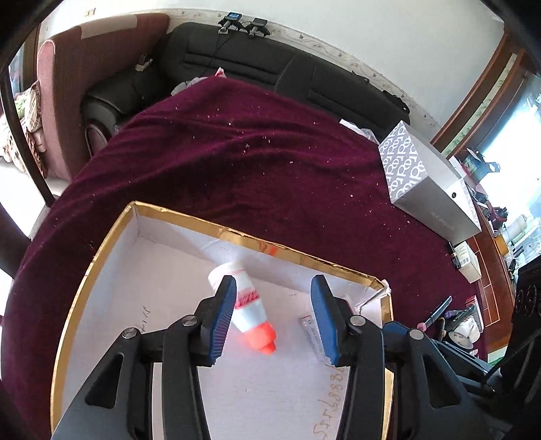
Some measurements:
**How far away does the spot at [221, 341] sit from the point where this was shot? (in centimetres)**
About 7.8 cm from the camera.

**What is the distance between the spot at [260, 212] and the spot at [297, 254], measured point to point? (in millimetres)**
~77 mm

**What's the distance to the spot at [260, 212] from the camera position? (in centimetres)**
About 21.0 cm from the camera.

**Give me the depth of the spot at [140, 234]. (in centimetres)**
14.4 cm from the camera.

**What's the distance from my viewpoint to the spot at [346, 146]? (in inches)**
It's roughly 15.2 in from the lens.

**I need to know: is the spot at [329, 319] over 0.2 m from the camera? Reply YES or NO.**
NO.

